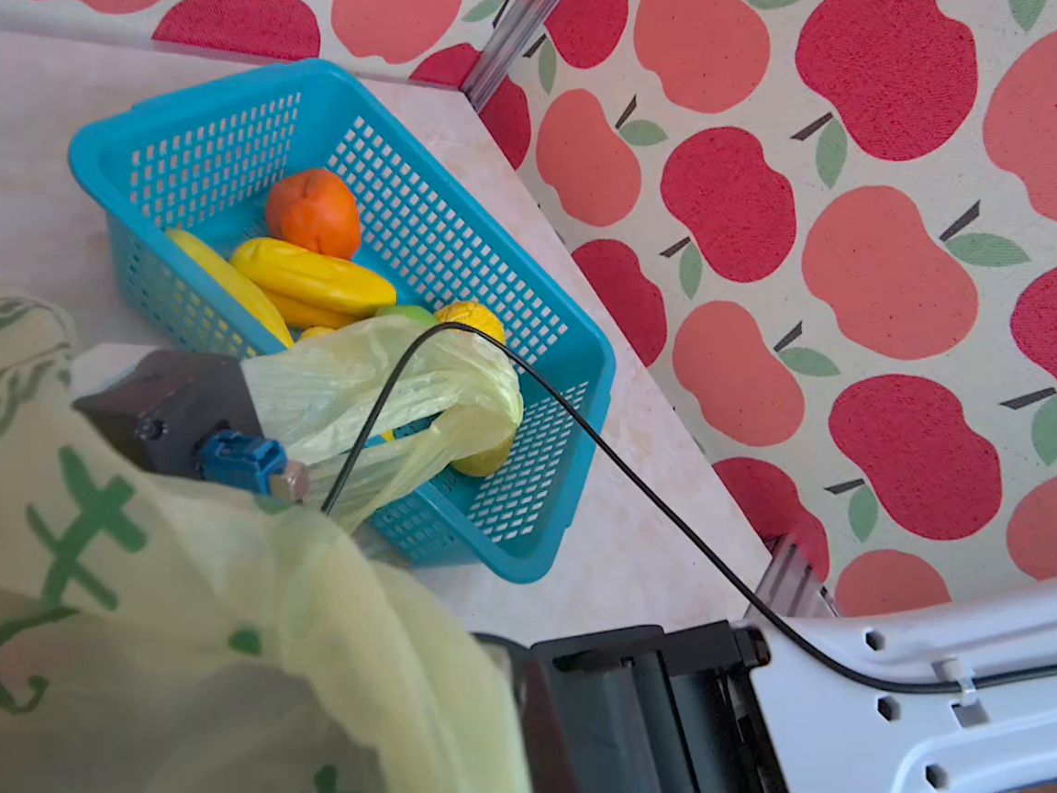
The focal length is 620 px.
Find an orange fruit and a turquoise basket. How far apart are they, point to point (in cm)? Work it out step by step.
Orange fruit: at (312, 205), depth ~ 47.0 cm
Turquoise basket: at (183, 163), depth ~ 40.9 cm
Difference in the image plane ~ 6.7 cm
Depth difference = 47.0 - 40.9 = 6.1 cm
Distance = sqrt(difference in the image plane**2 + depth difference**2) = sqrt(6.7**2 + 6.1**2) = 9.1 cm
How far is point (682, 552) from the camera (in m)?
0.634
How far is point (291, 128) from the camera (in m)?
0.508
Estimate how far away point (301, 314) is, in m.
0.462
